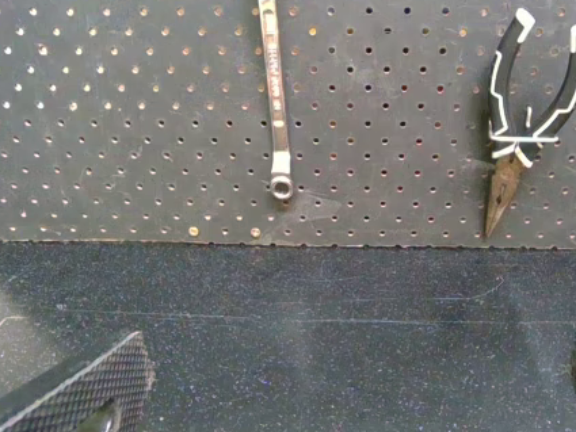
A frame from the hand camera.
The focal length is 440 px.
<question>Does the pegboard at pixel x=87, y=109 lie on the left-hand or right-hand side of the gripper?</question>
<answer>left</answer>
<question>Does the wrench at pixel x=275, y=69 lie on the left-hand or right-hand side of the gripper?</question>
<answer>left</answer>
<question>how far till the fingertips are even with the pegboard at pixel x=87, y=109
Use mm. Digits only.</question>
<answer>236</answer>
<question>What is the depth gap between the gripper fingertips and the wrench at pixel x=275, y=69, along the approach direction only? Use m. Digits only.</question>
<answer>0.234</answer>
